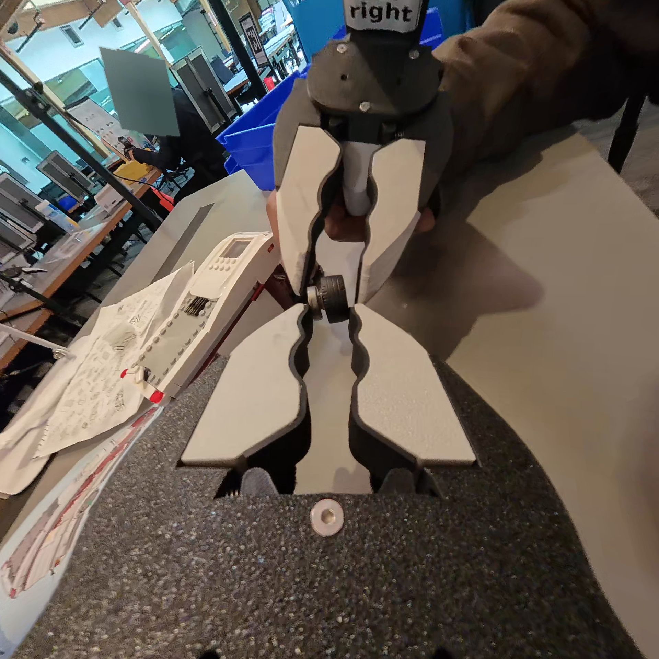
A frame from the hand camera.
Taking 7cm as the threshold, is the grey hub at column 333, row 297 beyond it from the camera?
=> yes
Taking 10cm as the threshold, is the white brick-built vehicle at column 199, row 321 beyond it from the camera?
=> yes
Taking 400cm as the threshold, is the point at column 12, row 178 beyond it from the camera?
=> no
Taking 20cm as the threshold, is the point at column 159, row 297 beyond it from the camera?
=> yes
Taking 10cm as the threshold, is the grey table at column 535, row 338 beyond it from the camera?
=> yes
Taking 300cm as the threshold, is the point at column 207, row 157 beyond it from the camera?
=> no
